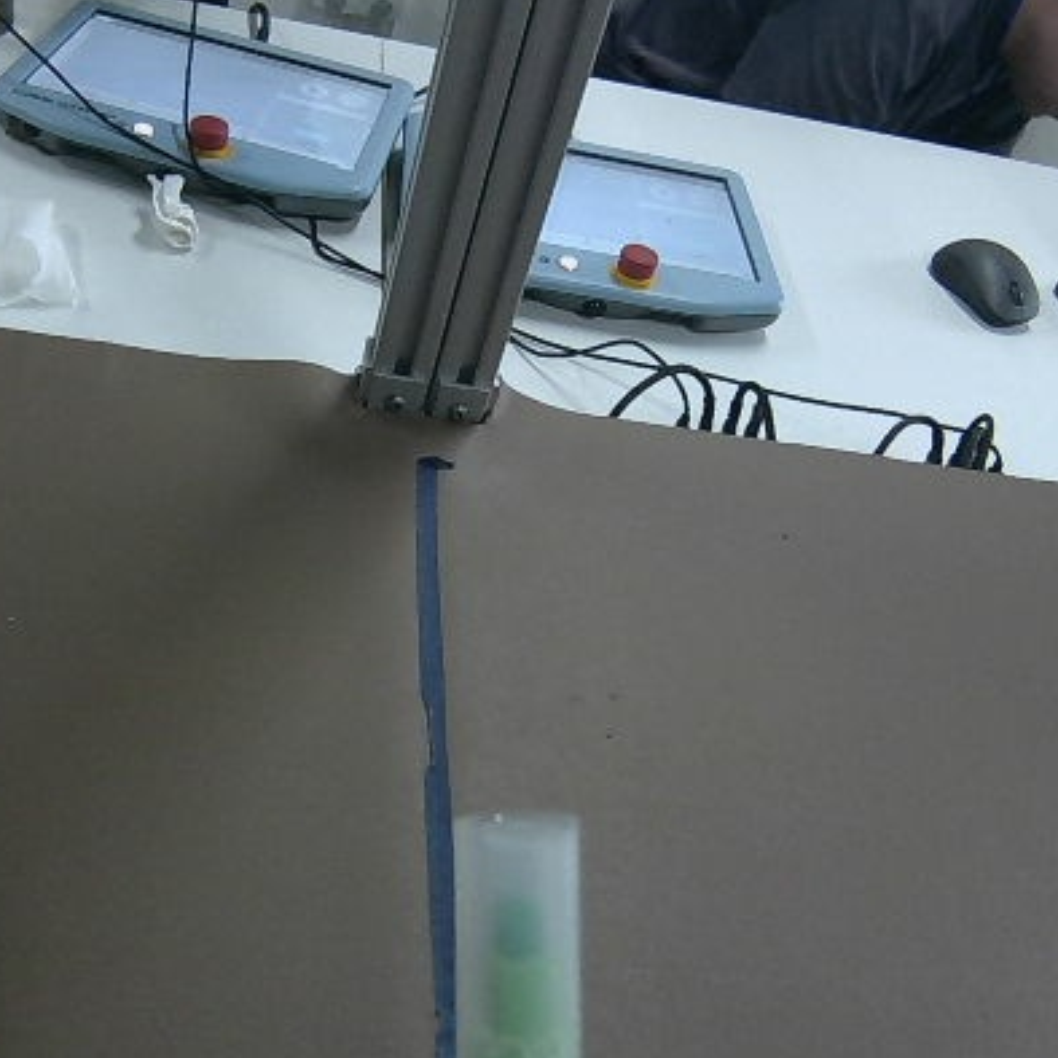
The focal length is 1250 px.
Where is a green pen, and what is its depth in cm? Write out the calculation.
Position in the image: (516, 994)
Opposite edges: (457, 993), (581, 993)
Size in pixels = 581 − 457 = 124 px
True size ≈ 1.6 cm
Distance = focal length × true size / size in pixels = 1250 × 1.6 / 124 = 16.1 cm
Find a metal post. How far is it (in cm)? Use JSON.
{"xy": [476, 151], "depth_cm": 53.0}
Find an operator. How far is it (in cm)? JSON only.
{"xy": [919, 6], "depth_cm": 143.7}
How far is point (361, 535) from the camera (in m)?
0.569
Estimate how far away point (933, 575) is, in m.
0.637
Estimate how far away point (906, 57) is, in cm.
145.2
